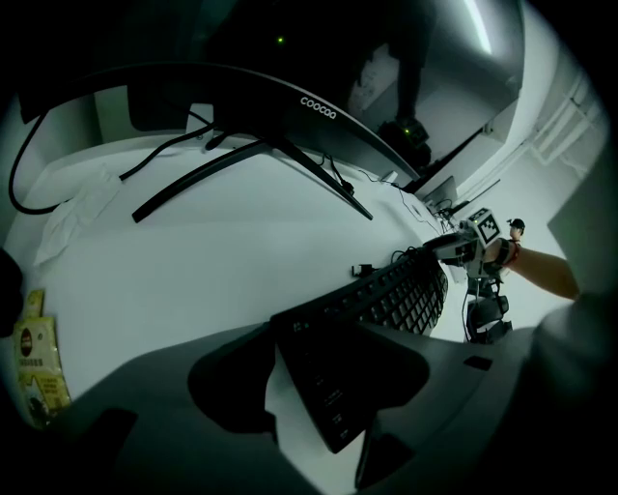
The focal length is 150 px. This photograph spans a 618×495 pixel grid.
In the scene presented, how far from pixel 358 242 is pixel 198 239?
0.199 m

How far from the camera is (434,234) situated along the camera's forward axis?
1.695ft

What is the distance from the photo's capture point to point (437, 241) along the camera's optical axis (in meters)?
0.313

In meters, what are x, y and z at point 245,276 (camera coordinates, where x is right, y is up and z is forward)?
(-0.053, -0.023, 0.116)

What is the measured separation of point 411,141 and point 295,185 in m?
0.202

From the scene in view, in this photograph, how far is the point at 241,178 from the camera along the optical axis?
0.543ft

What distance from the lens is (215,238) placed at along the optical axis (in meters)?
0.118

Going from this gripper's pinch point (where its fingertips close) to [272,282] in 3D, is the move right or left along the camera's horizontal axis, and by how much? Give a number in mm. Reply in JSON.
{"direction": "left", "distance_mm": 39}

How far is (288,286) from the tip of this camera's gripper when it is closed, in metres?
0.038

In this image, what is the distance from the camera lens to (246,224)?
13.9cm

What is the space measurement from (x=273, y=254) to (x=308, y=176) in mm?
168

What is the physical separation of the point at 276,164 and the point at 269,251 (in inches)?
6.21

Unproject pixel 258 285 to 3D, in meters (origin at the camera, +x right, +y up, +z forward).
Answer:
(-0.042, -0.032, 0.118)

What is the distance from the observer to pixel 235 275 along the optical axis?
0.113 m

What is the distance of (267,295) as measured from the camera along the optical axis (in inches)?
4.64

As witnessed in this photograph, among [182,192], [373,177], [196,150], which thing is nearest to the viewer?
[182,192]

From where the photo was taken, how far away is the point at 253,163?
189mm

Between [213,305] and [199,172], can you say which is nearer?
[213,305]

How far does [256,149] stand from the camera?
17.6 centimetres

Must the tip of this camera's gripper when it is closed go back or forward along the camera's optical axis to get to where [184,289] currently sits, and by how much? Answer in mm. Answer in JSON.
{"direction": "back", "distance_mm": 21}

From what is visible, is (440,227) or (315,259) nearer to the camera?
(315,259)

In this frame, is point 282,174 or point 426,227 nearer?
point 282,174

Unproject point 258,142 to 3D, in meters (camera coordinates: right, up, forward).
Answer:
(-0.070, 0.149, 0.174)

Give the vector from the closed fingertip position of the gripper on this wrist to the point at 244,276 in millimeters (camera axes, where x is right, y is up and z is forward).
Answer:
(-61, 29, 6)

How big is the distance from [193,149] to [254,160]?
91mm

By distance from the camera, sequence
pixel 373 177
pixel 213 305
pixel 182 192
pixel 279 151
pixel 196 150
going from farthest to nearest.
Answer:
pixel 373 177
pixel 279 151
pixel 196 150
pixel 182 192
pixel 213 305

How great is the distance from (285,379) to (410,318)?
5.51 inches
